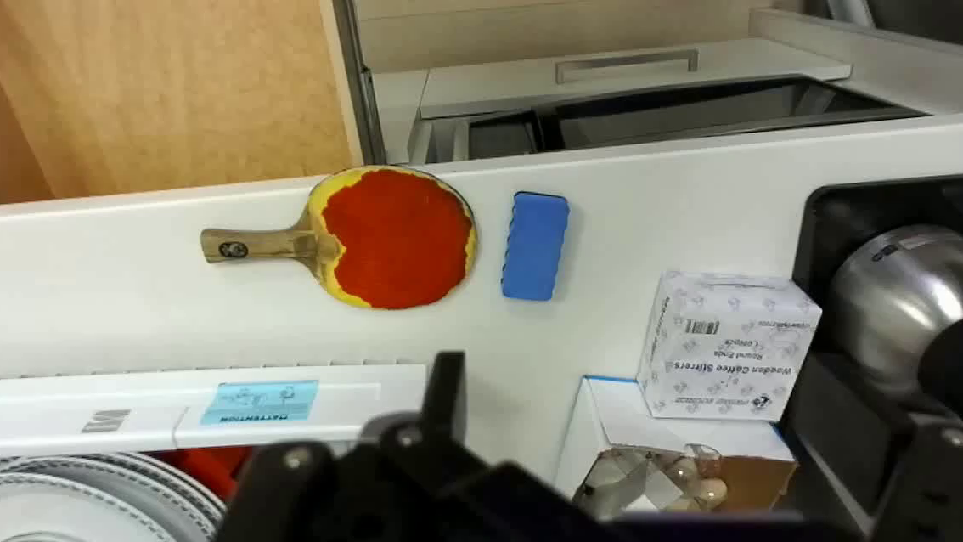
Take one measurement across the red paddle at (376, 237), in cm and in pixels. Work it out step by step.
Physical size ≈ 24.8 cm
Opposite edges: (200, 237), (476, 237)
Size in the image = 476 - 200 = 276 px
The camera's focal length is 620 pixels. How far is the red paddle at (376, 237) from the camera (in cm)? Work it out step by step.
Distance = focal length × physical size / size in the image = 620 × 24.8 / 276 = 55.7 cm
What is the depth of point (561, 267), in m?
0.644
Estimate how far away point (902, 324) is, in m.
0.582
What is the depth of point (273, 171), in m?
0.700
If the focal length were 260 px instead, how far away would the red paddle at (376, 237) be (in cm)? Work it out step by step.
Distance = focal length × physical size / size in the image = 260 × 24.8 / 276 = 23.4 cm
